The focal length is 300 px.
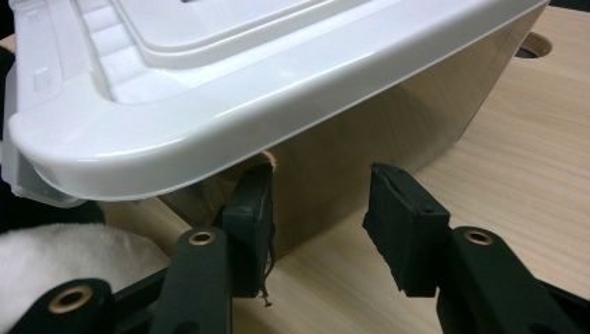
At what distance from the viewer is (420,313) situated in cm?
16.2

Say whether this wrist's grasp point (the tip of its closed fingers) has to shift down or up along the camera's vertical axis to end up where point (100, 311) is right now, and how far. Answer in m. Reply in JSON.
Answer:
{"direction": "down", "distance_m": 0.020}

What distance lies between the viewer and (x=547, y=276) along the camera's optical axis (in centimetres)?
16.7

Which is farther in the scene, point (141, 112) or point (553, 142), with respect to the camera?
point (553, 142)

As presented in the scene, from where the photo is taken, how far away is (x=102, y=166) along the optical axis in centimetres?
6.2

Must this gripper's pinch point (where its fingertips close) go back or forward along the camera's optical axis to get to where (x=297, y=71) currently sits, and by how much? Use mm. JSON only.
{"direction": "back", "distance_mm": 35}

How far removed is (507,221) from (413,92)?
0.116 metres

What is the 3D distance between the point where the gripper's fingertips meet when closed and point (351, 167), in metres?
0.045

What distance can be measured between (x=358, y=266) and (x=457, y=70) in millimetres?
121

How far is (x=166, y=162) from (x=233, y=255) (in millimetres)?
26

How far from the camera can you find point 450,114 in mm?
187

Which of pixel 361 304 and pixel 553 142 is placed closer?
pixel 361 304

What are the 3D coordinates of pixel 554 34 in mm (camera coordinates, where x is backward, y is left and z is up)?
(-299, -259, 132)

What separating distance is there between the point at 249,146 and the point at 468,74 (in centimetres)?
15.0

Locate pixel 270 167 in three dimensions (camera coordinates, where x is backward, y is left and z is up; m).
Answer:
(-0.096, 0.008, 0.000)

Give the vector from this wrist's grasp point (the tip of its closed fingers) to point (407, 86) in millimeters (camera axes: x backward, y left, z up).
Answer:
(-15, -38, 40)

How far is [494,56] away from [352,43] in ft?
0.440

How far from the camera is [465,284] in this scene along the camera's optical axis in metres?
0.060

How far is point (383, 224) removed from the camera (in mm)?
90

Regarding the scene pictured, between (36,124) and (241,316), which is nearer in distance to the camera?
(36,124)

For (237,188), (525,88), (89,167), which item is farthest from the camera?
(525,88)

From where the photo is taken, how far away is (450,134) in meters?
0.208

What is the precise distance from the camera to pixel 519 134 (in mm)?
228

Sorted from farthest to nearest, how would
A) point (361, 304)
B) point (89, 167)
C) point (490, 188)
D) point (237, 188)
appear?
1. point (490, 188)
2. point (361, 304)
3. point (237, 188)
4. point (89, 167)

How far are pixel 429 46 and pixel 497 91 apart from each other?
0.707ft

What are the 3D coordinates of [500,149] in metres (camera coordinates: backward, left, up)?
(-0.221, -0.152, 0.013)

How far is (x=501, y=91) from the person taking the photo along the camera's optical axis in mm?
257
